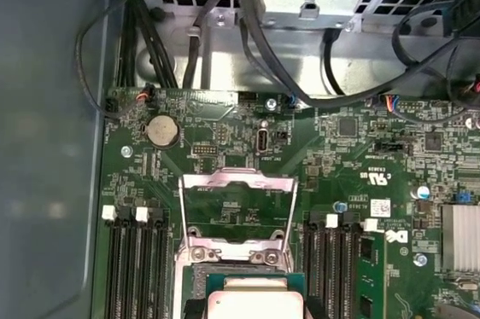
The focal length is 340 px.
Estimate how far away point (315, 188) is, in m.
0.223
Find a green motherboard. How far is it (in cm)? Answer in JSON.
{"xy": [377, 176], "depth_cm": 22.4}
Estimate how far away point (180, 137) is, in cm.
22.6
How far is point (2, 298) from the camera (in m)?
0.135
